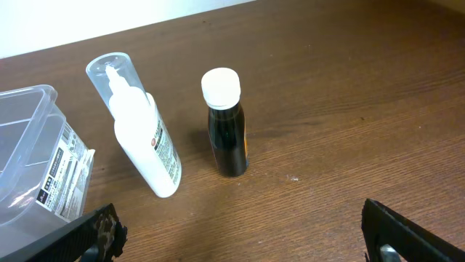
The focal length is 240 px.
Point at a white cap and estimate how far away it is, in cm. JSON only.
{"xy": [220, 79], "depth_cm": 18.4}
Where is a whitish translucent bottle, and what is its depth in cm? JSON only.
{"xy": [141, 132], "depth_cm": 18.1}
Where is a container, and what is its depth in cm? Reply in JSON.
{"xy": [46, 156], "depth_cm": 21.2}
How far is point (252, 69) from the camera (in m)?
0.382
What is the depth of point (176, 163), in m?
0.243
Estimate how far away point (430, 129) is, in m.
0.265
